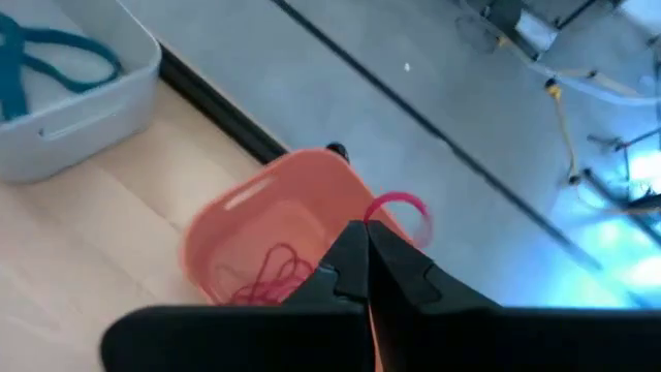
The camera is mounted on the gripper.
Is the spot at 326,64 farther from the camera than the orange basket at 271,233, or is it the other way around?
A: the orange basket at 271,233
B: the spot at 326,64
=> B
Not the pixel distance, the real one: how far is the spot at 360,276 from the spot at 450,200?
A: 166.8 cm
B: 309.7 cm
=> A
Can you tell how far the spot at 450,200 is from the camera?
A: 163.3 cm
B: 93.7 cm
C: 284.6 cm
=> A
